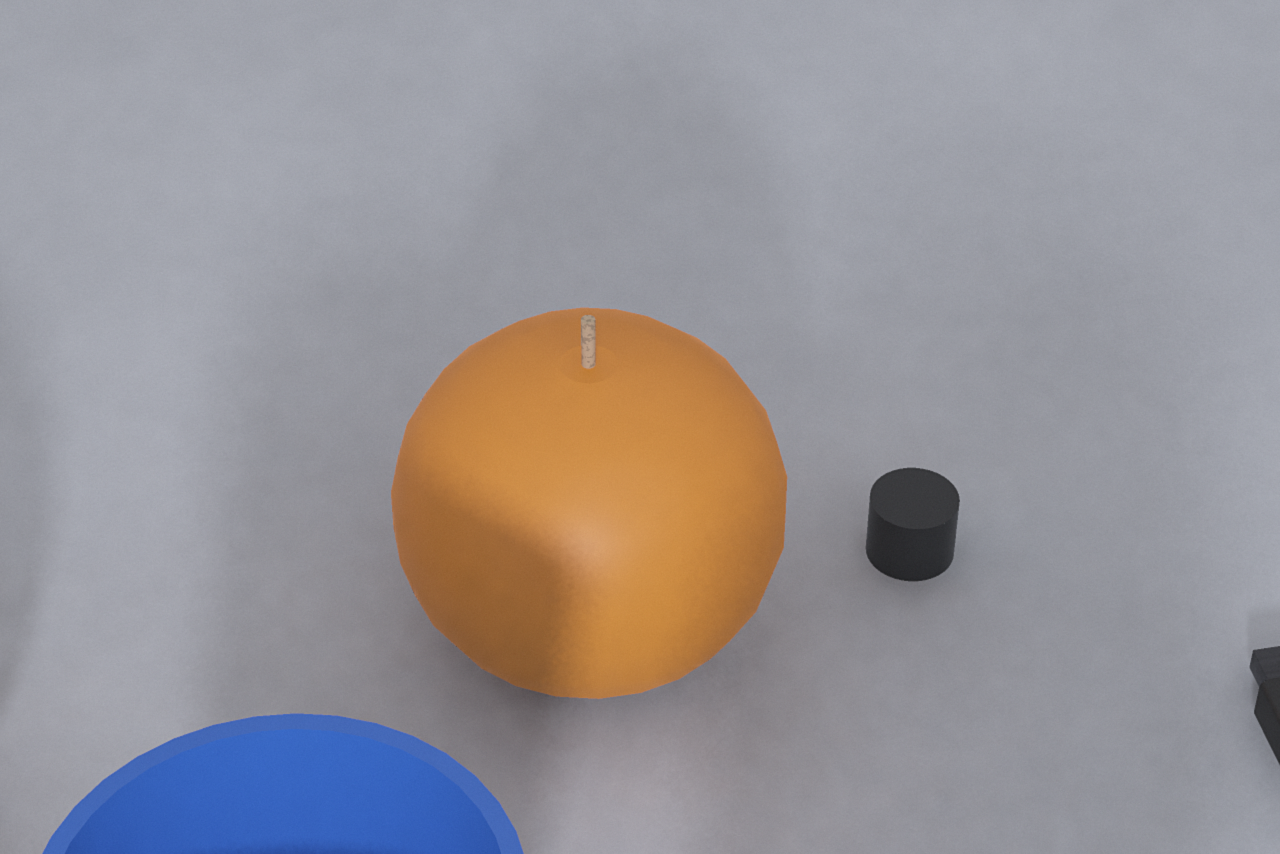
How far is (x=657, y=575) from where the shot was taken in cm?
48.8

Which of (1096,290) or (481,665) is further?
(1096,290)

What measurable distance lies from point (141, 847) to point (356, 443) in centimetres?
18.6

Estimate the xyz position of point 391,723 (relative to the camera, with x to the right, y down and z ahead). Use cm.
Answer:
(-4.6, 5.5, 52.4)

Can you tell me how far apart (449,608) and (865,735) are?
82mm

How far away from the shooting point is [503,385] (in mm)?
497

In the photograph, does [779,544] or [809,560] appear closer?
[779,544]

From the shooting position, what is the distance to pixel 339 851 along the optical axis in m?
0.42

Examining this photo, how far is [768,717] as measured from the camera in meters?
0.53

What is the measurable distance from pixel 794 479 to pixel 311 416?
0.10m

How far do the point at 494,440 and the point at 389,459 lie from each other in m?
0.09

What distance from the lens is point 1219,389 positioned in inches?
23.46

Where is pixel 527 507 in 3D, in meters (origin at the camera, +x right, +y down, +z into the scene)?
(-0.019, 0.014, 0.486)

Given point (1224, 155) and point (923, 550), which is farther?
point (1224, 155)

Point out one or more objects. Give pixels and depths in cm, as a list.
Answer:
- cap (912, 524): 54.4 cm

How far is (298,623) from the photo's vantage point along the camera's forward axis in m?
0.54

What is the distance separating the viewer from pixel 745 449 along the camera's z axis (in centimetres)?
50.0

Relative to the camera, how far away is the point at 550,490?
48.5cm
